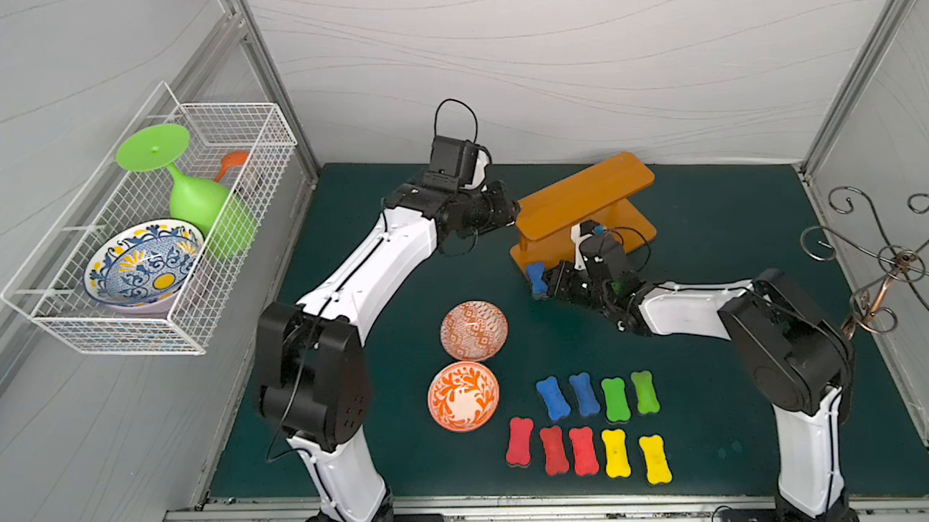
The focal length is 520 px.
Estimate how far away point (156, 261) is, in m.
0.64
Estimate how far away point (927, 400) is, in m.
0.93
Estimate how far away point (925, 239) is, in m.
0.70
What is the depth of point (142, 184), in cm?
69.8
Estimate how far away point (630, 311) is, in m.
0.75
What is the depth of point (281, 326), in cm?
47.8
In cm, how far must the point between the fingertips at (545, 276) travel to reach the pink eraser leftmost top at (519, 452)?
30.8
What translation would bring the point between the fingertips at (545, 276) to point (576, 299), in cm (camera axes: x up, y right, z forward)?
-2.7, 5.2, -10.7
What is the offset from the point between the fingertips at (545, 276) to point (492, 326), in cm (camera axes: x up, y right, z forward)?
-9.0, -9.7, -2.8
